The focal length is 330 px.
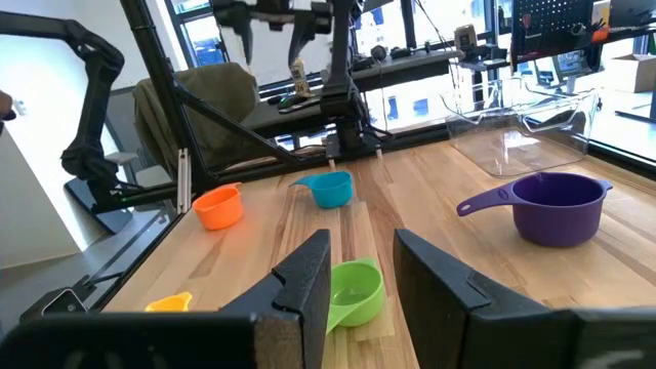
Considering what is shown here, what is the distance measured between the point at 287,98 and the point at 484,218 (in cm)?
108.0

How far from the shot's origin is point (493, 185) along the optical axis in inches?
20.12

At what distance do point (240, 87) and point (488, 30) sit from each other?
2853 millimetres

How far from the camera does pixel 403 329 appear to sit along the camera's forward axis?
0.986ft

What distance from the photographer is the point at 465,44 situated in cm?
273.8

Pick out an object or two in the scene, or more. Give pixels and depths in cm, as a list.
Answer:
- yellow cup [168,301]: 37.2 cm

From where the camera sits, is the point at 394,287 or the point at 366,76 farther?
the point at 366,76

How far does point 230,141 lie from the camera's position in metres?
1.47

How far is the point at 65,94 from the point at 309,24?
3.25 metres

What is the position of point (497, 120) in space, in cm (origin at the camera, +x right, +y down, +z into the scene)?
(25.1, -10.0, 51.2)

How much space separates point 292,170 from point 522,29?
6.557ft

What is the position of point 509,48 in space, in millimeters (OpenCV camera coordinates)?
(1134, -884, 2144)

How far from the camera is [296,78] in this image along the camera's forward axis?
1.42 metres

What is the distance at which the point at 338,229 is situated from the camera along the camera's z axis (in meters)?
0.49

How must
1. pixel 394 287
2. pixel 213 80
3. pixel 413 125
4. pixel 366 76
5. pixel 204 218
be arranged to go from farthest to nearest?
pixel 213 80, pixel 366 76, pixel 413 125, pixel 204 218, pixel 394 287

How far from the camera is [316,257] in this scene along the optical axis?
8.2 centimetres

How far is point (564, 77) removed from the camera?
3.13m

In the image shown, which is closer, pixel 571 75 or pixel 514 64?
pixel 514 64
